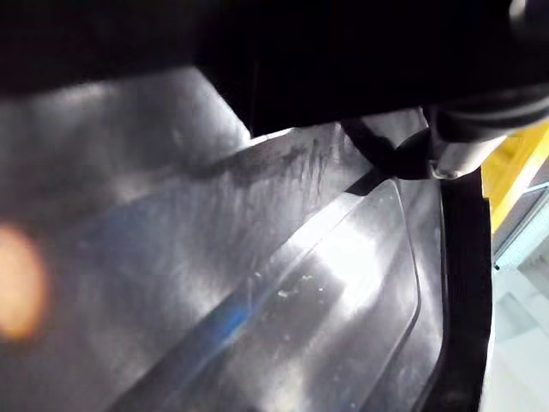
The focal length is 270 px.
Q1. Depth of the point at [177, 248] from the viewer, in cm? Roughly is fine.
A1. 7 cm.

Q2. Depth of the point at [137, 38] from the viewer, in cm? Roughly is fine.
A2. 6 cm.

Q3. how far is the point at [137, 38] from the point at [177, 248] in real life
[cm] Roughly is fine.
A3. 5 cm.

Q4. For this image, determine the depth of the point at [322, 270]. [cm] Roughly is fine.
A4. 10 cm.

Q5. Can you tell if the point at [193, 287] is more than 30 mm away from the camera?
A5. Yep.

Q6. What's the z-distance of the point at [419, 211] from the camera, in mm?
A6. 147 mm.

